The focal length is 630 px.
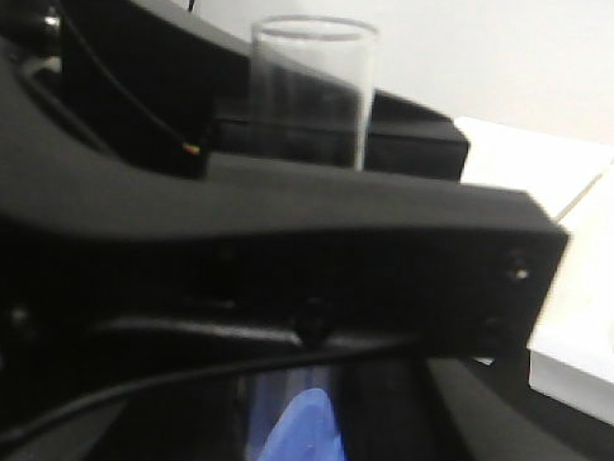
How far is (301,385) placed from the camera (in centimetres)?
10.0

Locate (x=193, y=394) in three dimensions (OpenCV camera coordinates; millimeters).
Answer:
(-17, 24, 94)

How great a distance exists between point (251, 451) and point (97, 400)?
3.8cm

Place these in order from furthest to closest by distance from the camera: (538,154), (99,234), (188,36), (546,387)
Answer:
(538,154) > (546,387) > (188,36) > (99,234)

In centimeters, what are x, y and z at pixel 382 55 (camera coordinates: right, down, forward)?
(9.3, -21.4, 76.1)

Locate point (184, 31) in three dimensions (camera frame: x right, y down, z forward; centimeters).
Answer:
(-2.7, -4.4, 13.5)

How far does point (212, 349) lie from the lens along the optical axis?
0.070 meters

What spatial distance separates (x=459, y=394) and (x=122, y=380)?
4.7cm

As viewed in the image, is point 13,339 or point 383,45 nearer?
point 13,339

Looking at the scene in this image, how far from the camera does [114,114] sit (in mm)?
152

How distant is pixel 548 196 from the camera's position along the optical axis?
0.620 metres

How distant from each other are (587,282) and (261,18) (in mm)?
577

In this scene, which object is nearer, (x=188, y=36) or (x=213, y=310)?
(x=213, y=310)

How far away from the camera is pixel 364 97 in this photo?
96mm

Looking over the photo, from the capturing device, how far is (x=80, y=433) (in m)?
0.439

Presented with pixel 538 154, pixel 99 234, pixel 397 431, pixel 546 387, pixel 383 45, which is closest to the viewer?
pixel 99 234

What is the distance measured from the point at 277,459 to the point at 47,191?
2.60 inches

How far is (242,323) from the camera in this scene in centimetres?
7.0

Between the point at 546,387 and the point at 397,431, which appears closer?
the point at 397,431

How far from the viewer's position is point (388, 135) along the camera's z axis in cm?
13.1

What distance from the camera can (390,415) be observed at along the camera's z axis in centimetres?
9.0

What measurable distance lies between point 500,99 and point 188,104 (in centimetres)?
60.3

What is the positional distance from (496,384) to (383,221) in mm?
454
